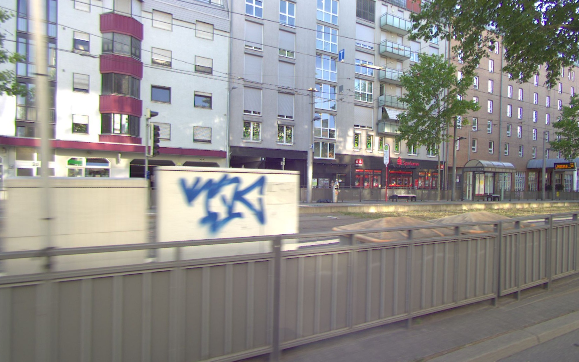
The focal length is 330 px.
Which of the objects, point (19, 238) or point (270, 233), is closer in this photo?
point (19, 238)

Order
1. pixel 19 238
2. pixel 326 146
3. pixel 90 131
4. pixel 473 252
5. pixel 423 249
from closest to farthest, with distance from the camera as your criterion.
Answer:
pixel 19 238 < pixel 423 249 < pixel 473 252 < pixel 90 131 < pixel 326 146

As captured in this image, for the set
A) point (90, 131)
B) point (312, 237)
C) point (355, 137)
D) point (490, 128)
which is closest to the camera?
point (312, 237)

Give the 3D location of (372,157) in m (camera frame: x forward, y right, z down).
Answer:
(35.95, 9.18, -2.50)

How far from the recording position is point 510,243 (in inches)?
153

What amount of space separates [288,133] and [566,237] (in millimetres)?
31634

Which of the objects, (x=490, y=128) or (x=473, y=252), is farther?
(x=490, y=128)

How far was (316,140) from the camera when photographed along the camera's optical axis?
107ft

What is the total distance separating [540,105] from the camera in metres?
52.4

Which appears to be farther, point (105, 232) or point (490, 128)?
point (490, 128)

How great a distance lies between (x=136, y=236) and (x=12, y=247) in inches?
25.9

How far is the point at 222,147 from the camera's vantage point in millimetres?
28161

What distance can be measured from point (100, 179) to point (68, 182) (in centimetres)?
192

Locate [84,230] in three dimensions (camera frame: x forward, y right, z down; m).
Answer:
(2.18, -1.33, 0.31)

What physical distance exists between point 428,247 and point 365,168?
33.2 m

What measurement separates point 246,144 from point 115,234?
2725 cm

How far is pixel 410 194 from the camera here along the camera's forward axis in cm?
2256

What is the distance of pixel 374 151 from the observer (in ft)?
118

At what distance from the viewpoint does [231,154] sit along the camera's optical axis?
2861 centimetres

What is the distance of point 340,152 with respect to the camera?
33813mm

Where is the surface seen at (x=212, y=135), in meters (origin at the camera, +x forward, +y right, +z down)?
(27.74, -6.45, -3.64)

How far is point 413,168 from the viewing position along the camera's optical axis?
38.7 m

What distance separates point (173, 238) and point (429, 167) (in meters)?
42.4
